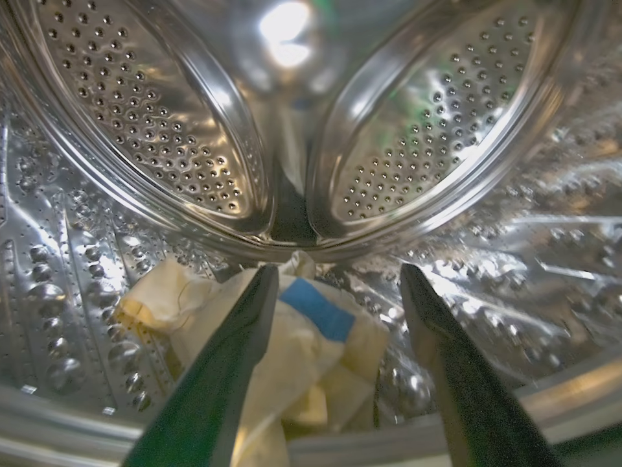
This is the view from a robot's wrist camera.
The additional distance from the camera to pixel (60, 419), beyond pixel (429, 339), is 0.084 meters.
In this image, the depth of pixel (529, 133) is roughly 0.265 meters.
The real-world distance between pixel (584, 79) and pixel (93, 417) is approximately 0.399 meters.
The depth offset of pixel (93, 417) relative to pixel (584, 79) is -0.051 meters.
